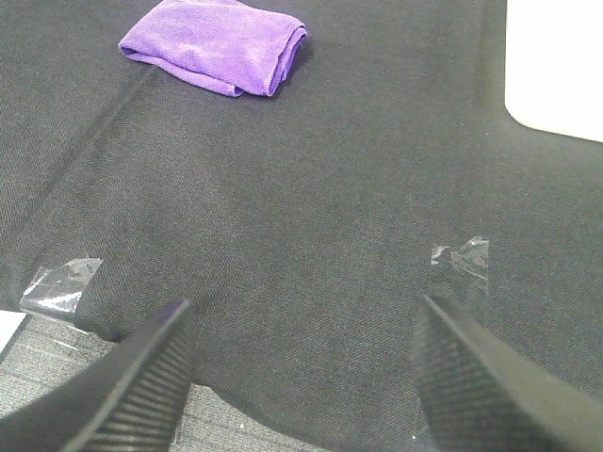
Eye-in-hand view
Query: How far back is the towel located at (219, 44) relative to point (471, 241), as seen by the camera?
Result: It's 112 millimetres farther away.
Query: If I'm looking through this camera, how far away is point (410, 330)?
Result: It's 346 millimetres away.
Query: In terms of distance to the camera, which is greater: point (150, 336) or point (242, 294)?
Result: point (242, 294)
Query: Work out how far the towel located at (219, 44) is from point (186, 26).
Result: It's about 45 millimetres.
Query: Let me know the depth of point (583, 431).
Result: Close to 62 millimetres.
